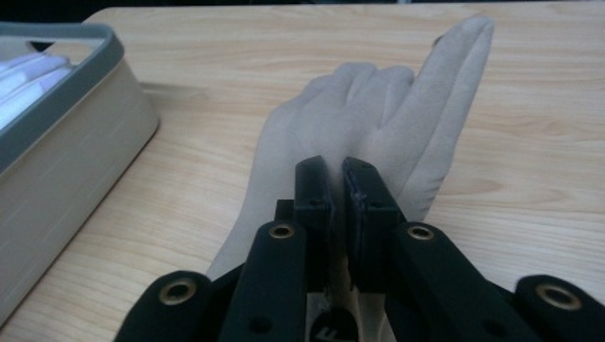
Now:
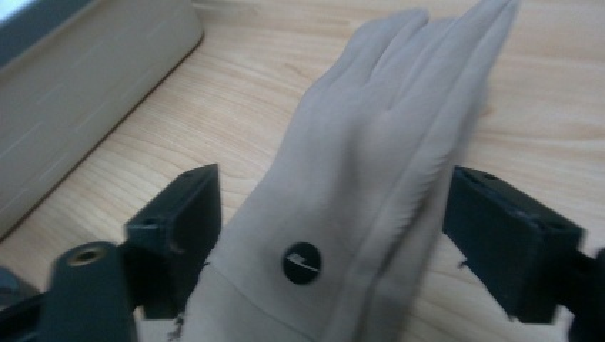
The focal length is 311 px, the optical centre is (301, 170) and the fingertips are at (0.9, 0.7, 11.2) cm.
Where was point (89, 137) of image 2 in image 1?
[56, 244]
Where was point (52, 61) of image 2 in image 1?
[17, 181]
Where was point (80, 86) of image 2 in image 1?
[45, 196]
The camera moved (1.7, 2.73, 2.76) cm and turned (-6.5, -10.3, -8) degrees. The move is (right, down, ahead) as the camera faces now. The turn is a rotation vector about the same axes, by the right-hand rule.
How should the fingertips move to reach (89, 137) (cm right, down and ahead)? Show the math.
Match in image 1: (56, 244)
Lens distortion: small
With the camera's turn undone = (56, 244) rotated by (6.5, 10.3, 8) degrees = (134, 175)
Disparity in x = 134 - 89 = 45 px
Pixels from centre = 134 - 301 = -167 px
Depth = (focal length * move right - pixels from centre * move ahead) / disparity = (311 * 1.7 - (-167) * 2.76) / 45 = (528.7 - (-460.92)) / 45 = 989.62 / 45 = 22.0 cm
Right of the camera ≈ -15.2 cm
Down from the camera ≈ -2.4 cm
From the fingertips = (right, down, depth) - fingertips = (-15.2, -2.4, 22.0) - (0.9, 0.7, 11.2) = (-16.1, -3.1, 10.8) cm
If I closed now, would that point be between the fingertips? no
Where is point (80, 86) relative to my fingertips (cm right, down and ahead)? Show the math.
Match in image 1: (45, 196)
Lens distortion: small
With the camera's turn undone = (45, 196) rotated by (6.5, 10.3, 8) degrees = (128, 132)
Disparity in x = 128 - 80 = 48 px
Pixels from centre = 128 - 301 = -173 px
Depth = (focal length * move right - pixels from centre * move ahead) / disparity = (311 * 1.7 - (-173) * 2.76) / 48 = (528.7 - (-477.48)) / 48 = 1006.18 / 48 = 21.0 cm
Right of the camera ≈ -15.1 cm
Down from the camera ≈ -5.8 cm
From the fingertips = (right, down, depth) - fingertips = (-15.1, -5.8, 21.0) - (0.9, 0.7, 11.2) = (-16.0, -6.5, 9.8) cm
If I closed now, would that point be between the fingertips? no
